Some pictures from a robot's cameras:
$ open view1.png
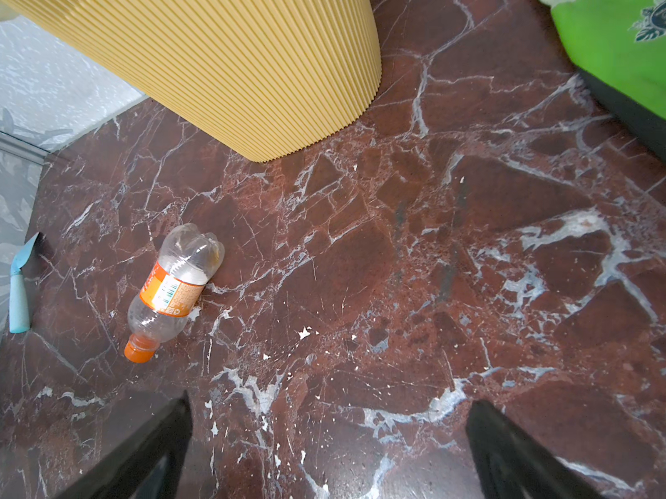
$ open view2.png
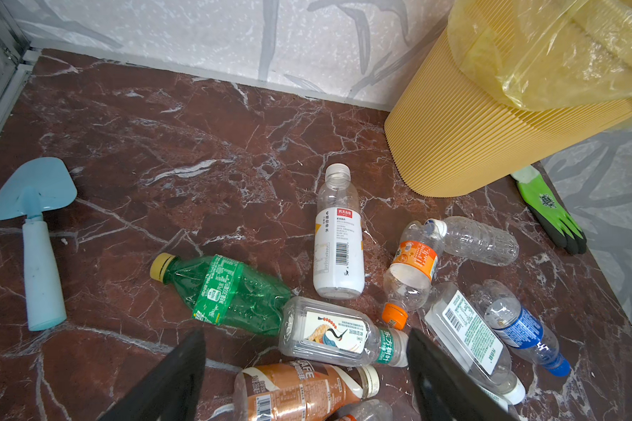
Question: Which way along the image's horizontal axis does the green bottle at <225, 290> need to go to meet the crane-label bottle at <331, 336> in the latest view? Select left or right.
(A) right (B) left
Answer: (A)

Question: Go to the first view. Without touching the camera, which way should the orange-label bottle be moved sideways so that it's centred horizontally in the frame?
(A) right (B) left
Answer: (A)

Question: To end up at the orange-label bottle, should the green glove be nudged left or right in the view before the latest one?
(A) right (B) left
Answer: (B)

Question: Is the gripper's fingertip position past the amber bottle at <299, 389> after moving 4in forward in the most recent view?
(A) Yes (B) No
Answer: (A)

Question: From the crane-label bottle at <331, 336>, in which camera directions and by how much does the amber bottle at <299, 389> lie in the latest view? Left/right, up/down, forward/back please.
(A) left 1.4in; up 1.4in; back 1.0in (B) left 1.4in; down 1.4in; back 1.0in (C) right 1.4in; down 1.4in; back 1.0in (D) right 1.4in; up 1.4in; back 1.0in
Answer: (B)

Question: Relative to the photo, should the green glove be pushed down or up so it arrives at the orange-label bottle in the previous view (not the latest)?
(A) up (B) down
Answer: (B)

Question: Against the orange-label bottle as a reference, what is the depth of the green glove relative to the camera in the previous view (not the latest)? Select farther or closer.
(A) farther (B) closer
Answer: (B)

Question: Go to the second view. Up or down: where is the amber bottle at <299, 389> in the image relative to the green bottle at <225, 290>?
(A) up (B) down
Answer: (B)

